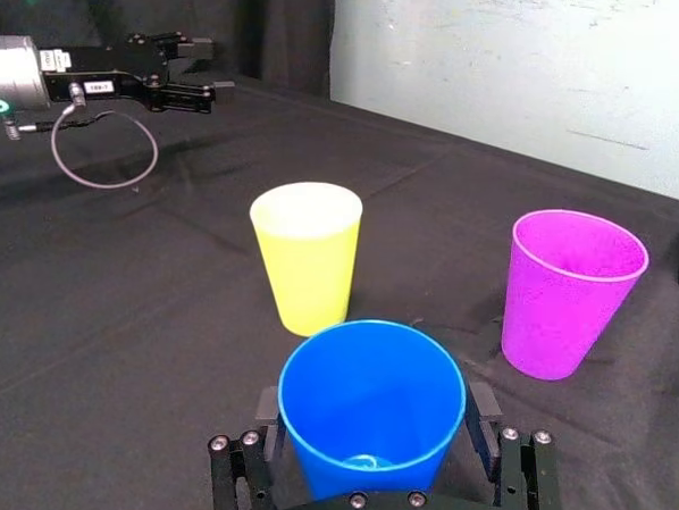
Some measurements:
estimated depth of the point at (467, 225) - 39.4 cm
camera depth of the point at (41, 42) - 71.0 cm
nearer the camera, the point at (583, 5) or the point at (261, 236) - the point at (261, 236)
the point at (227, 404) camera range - 24.4 cm
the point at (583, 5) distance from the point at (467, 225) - 48.0 cm
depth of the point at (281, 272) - 25.3 cm
